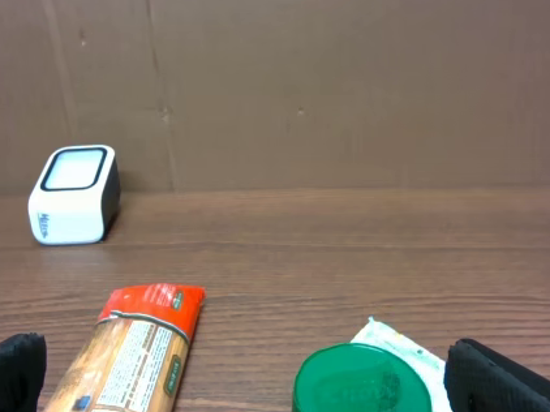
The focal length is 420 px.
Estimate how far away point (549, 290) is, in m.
0.39
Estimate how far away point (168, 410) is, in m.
0.28
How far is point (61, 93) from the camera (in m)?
0.61
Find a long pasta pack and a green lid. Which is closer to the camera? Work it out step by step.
Long pasta pack: pixel (111, 404), depth ≈ 26.0 cm
Green lid: pixel (360, 393), depth ≈ 19.7 cm
Depths: 19.7 < 26.0
Closer: green lid
